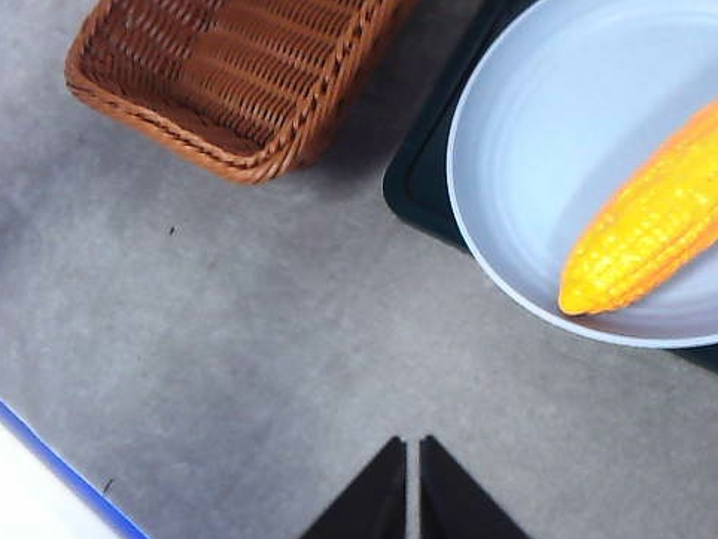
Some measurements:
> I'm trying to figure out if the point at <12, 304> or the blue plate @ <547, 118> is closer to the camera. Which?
The closer one is the blue plate @ <547, 118>.
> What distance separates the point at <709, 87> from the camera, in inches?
The depth is 12.9 in.
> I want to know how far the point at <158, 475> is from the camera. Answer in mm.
385 mm.
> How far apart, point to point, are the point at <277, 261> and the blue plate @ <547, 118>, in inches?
My estimate is 6.8 in.
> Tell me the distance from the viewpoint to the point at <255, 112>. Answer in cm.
Looks like 43.2 cm.
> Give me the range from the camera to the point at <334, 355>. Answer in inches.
The point at <334, 355> sits about 14.4 in away.
